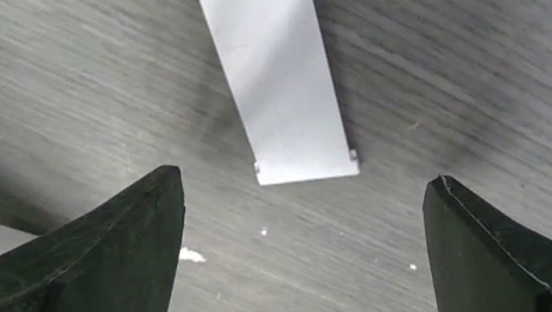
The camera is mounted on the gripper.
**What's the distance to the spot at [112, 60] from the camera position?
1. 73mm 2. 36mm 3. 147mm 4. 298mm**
3.

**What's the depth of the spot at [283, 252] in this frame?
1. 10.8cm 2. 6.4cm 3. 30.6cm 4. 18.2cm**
4.

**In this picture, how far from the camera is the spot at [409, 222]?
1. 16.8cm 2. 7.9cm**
1.

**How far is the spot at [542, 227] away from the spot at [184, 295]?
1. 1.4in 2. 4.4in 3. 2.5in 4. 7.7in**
2.

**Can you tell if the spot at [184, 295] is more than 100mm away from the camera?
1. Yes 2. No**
1.

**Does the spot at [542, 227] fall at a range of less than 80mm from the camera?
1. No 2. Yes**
1.

